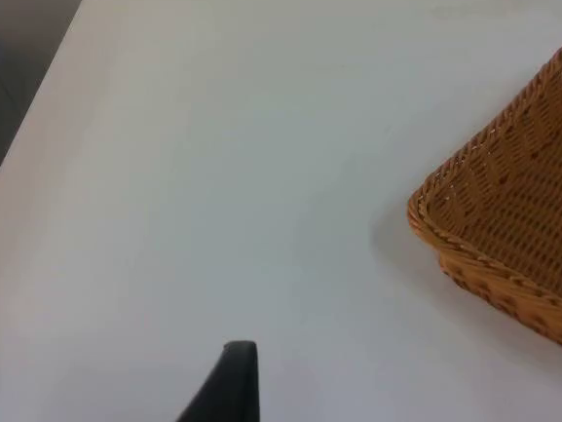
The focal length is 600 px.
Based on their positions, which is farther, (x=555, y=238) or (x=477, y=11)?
(x=477, y=11)

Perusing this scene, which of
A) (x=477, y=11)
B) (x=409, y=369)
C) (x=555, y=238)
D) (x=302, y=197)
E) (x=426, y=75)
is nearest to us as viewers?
(x=409, y=369)

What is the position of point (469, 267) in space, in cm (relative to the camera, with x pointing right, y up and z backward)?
(12.4, -3.7, -39.5)

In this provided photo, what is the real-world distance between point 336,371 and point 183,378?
0.106 m

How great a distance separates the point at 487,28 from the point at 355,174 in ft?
0.888

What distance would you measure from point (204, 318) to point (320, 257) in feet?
0.341

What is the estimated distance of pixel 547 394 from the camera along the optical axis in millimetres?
121

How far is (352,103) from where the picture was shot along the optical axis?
598mm

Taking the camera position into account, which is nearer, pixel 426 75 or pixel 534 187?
pixel 534 187

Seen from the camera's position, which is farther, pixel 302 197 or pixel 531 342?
pixel 302 197

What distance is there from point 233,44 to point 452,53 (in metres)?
0.238

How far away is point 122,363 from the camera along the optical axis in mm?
425

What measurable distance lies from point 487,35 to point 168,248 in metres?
0.424

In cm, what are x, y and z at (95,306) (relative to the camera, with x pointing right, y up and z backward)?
(-14.1, -7.3, -45.5)

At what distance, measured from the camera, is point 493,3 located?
0.702m

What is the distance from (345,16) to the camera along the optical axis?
0.700 m

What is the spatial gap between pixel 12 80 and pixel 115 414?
0.645m

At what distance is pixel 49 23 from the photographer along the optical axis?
2.658 feet

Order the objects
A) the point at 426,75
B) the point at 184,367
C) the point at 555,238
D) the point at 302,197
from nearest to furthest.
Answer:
1. the point at 184,367
2. the point at 555,238
3. the point at 302,197
4. the point at 426,75

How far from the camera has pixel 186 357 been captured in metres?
0.426

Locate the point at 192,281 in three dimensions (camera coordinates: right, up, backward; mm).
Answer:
(-70, -55, -467)

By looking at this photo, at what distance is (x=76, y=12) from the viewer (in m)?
0.795

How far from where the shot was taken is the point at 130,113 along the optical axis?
1.975ft
